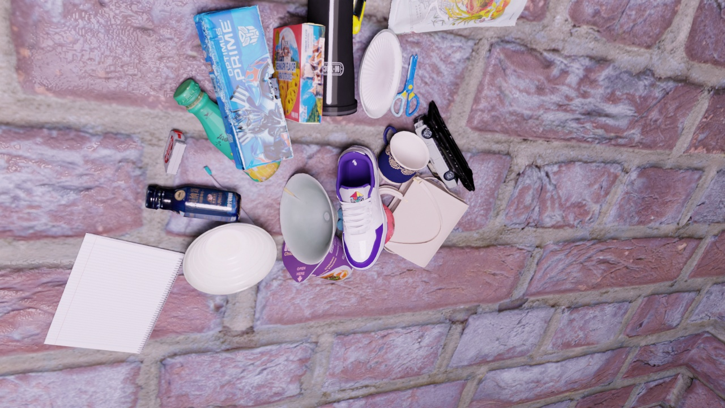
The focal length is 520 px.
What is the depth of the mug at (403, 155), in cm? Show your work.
Edge pixels: (392, 126), (392, 184)
Actual span parallel to the image plane ≈ 11.6 cm
Span in pixels = 184 - 126 = 58 px
Distance from the camera = focal length * actual span / span in pixels = 520 * 11.6 / 58 = 104.0 cm
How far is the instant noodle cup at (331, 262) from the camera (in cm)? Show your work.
Edge pixels: (283, 264), (345, 256)
Actual span parallel to the image plane ≈ 13.0 cm
Span in pixels = sqrt((345 - 283)^2 + (264 - 256)^2) = 63 px
Distance from the camera = focal length * actual span / span in pixels = 520 * 13.0 / 63 = 107.3 cm
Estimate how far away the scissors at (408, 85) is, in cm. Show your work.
Edge pixels: (417, 55), (393, 114)
Actual span parallel to the image plane ≈ 12.5 cm
Span in pixels = sqrt((417 - 393)^2 + (114 - 55)^2) = 64 px
Distance from the camera = focal length * actual span / span in pixels = 520 * 12.5 / 64 = 101.6 cm
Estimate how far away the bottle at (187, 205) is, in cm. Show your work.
Edge pixels: (146, 195), (240, 208)
Actual span parallel to the image plane ≈ 16.8 cm
Span in pixels = sqrt((240 - 146)^2 + (208 - 195)^2) = 95 px
Distance from the camera = focal length * actual span / span in pixels = 520 * 16.8 / 95 = 92.0 cm
